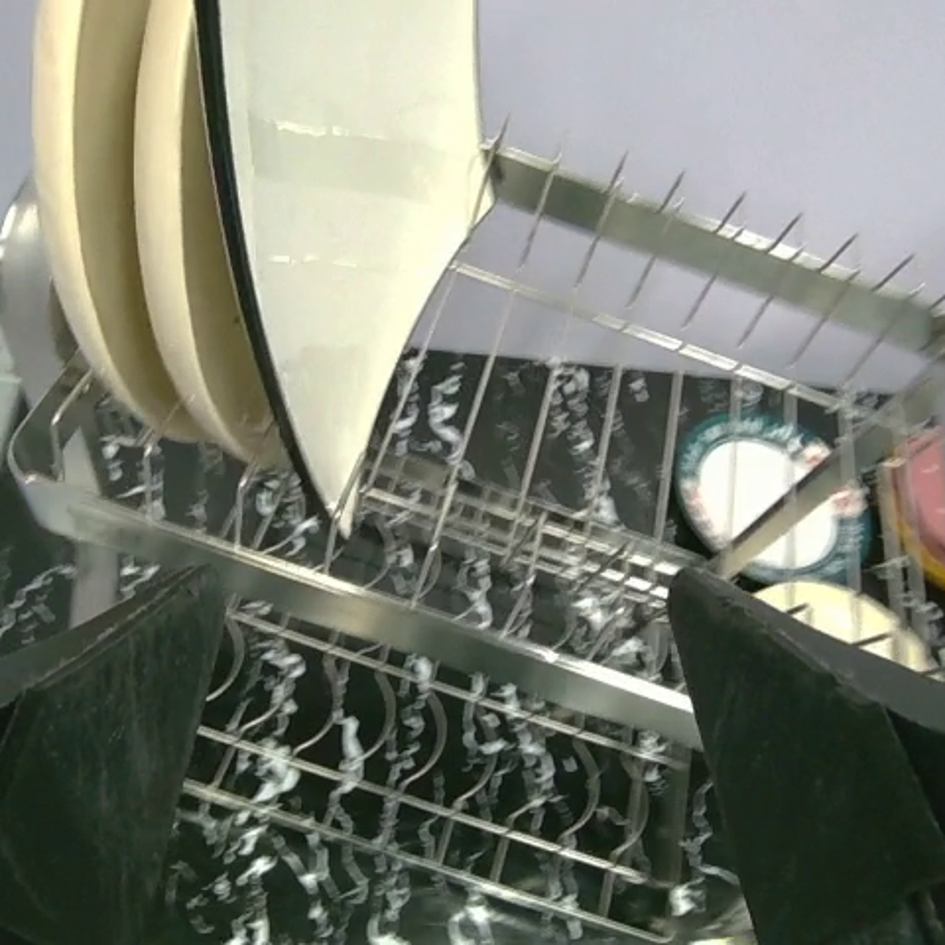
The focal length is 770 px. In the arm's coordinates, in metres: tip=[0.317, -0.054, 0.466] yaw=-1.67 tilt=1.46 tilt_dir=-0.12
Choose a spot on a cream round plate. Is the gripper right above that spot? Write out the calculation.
Cream round plate: pixel (89, 40)
Going straight down, the gripper lands at: (296, 874)
Gap right in the picture ≈ -0.090 m
Gap up in the picture ≈ 0.104 m
Picture right, in the arm's axes = (cos(yaw), sin(yaw)) = (cos(-1.67), sin(-1.67)) = (-0.099, -0.995)
Picture up, in the arm's axes = (-sin(yaw), cos(yaw)) = (0.995, -0.099)
Move = gap right · picture right + gap up · picture up = -0.090 · (-0.099, -0.995) + 0.104 · (0.995, -0.099) = (0.112, 0.079) m
Target = tip + move = (0.317, -0.054) + (0.112, 0.079) = (0.429, 0.025) m
Distance to move = √(0.112² + 0.079²) = 0.137 m
Lined up (within 0.02 m)? 0.137 ≥ 0.02, so no
